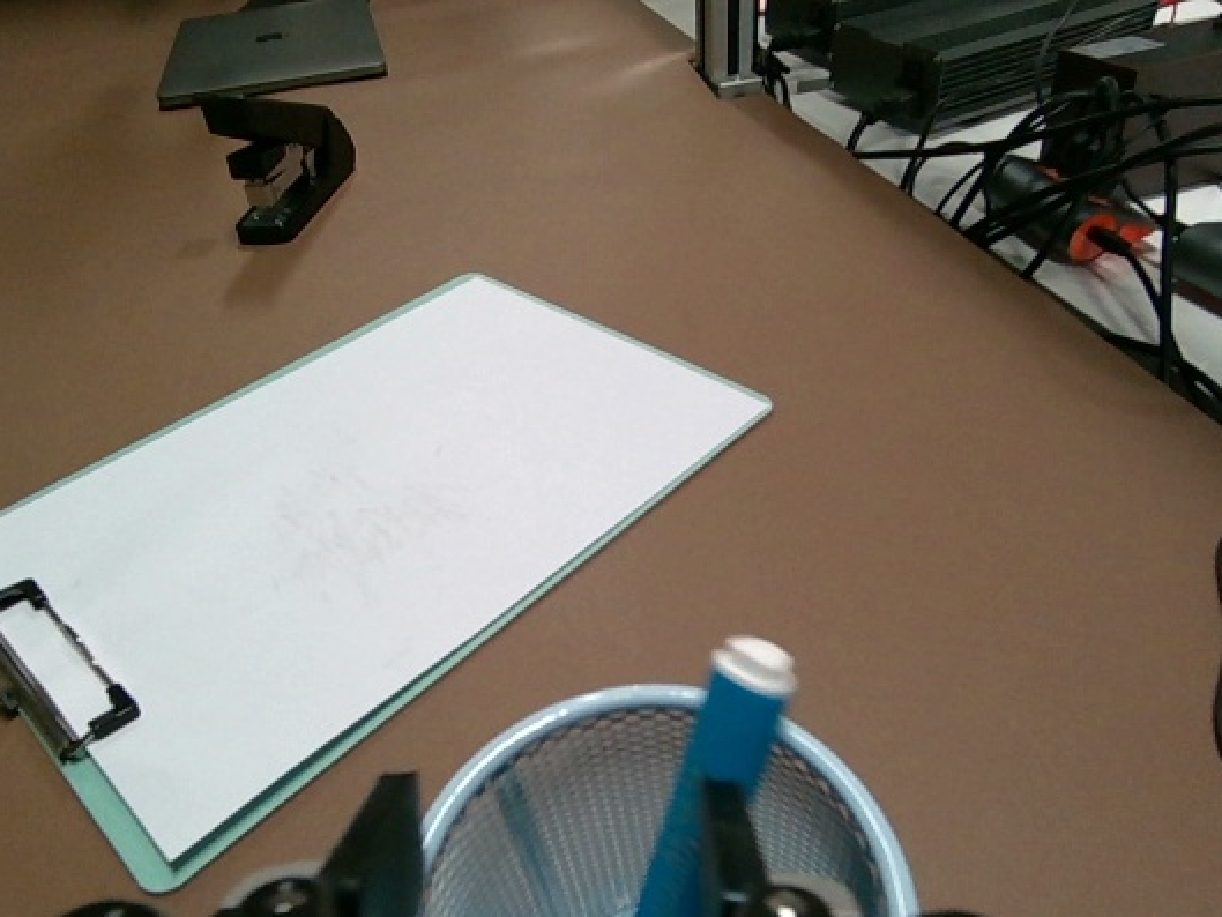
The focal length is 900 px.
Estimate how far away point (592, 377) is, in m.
0.44
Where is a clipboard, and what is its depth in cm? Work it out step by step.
Location: (444, 458)
Opposite edges: (35, 732), (573, 314)
Span in pixels = √((573 − 35)² + (732 − 314)²) = 681 px
True span ≈ 31.0 cm
Distance = focal length × true span / span in pixels = 900 × 31.0 / 681 = 41.0 cm
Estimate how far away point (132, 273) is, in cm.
56.7
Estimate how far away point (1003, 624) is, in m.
0.31
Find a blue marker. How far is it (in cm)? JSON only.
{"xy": [751, 682], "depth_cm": 15.1}
